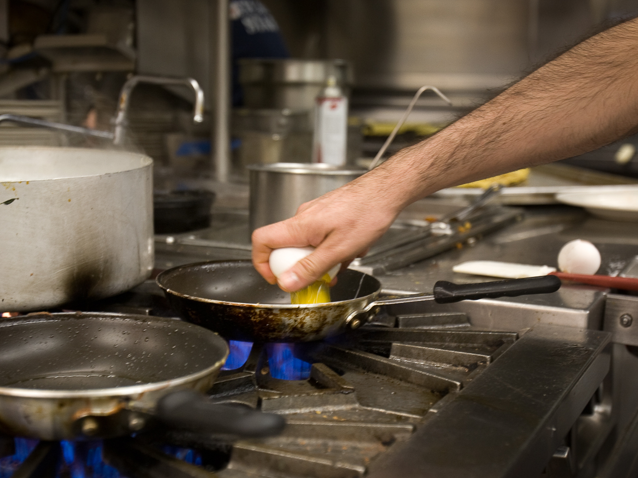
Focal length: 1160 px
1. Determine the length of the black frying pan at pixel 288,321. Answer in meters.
0.38m, roughly.
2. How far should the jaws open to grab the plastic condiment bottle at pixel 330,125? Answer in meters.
That'd be about 0.05m.
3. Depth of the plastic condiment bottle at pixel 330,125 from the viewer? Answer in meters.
I'd say 1.84m.
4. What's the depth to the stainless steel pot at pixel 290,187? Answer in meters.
It's about 1.46m away.
